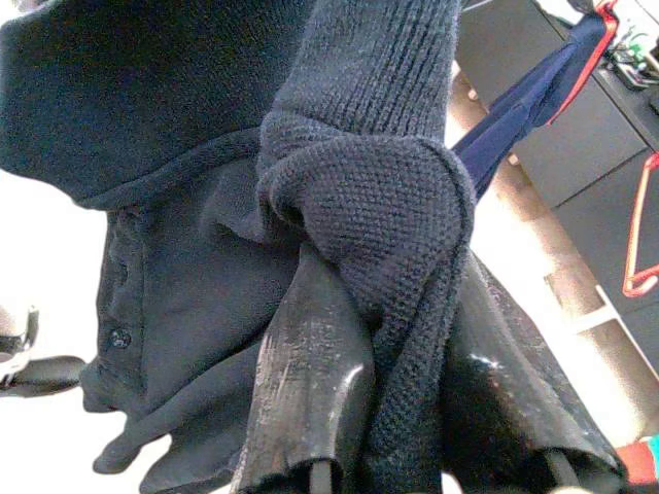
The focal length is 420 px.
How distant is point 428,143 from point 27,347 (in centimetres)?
59.2

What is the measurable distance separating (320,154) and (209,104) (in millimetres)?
63

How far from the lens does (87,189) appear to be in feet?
0.447

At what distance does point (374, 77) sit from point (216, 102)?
0.198ft

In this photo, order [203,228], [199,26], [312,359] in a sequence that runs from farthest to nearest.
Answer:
1. [203,228]
2. [199,26]
3. [312,359]

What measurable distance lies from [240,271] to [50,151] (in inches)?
2.74

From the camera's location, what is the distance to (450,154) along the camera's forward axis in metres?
0.061

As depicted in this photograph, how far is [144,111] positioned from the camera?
0.118 metres

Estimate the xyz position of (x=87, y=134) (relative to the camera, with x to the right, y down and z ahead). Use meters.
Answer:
(-0.074, -0.032, 0.126)

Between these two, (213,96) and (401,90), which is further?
(213,96)

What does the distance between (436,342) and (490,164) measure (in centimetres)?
70.6

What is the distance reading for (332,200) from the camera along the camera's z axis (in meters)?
0.064

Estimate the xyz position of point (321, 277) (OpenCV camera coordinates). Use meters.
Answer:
(-0.002, 0.006, 0.067)

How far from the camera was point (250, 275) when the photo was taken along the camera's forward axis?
0.118 m

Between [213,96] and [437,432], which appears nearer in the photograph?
[437,432]

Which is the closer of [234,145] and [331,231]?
[331,231]

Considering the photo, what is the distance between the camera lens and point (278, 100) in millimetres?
81

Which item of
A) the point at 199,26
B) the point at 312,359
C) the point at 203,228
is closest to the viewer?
the point at 312,359

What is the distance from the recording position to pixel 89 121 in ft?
0.405

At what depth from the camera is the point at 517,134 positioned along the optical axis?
686 millimetres

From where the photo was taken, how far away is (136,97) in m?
0.116

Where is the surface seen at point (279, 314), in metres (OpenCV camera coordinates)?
(-0.009, 0.012, 0.069)

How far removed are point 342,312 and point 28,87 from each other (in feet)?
0.379
